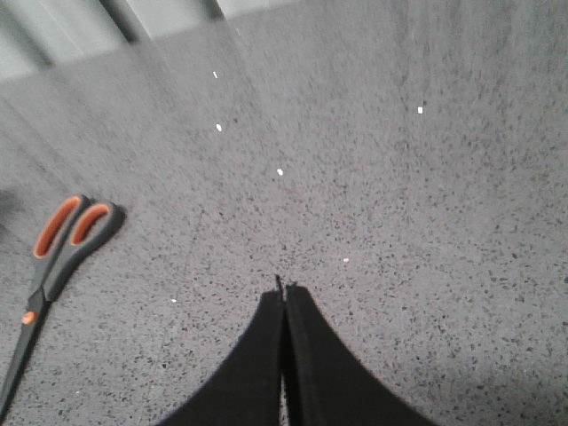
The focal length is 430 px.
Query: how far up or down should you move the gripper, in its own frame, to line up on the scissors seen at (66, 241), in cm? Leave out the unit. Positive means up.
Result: -8.9
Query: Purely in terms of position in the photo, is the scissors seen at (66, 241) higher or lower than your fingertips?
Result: higher
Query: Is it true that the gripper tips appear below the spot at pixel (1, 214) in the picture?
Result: yes
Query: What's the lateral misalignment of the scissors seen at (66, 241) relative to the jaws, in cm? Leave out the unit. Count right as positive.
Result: -18.4
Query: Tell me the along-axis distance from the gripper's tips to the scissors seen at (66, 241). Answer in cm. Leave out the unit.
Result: 23.9
